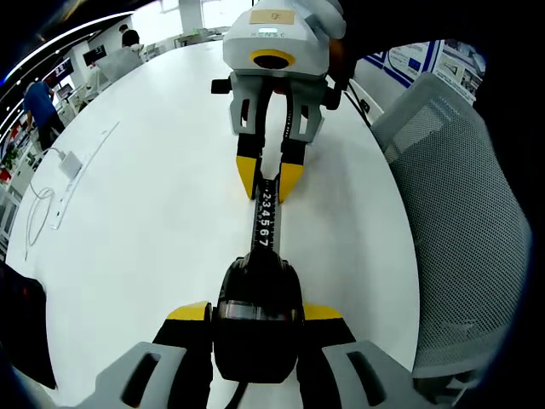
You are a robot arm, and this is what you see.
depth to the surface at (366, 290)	0.153 m
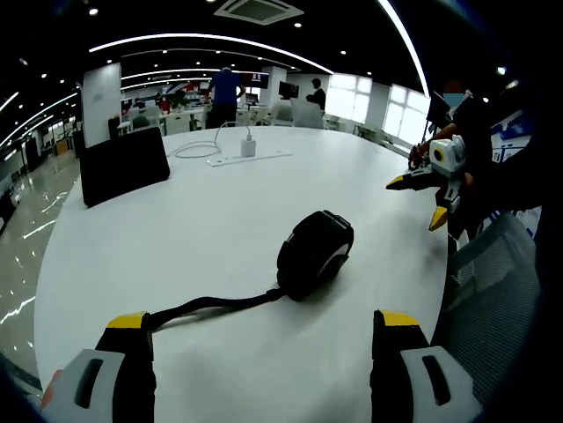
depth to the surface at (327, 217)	0.174 m
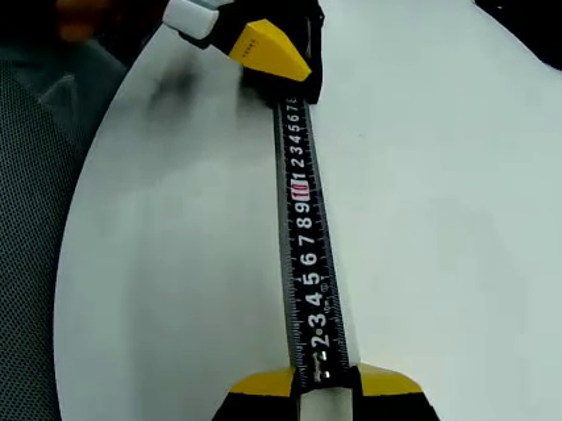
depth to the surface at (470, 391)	0.096 m
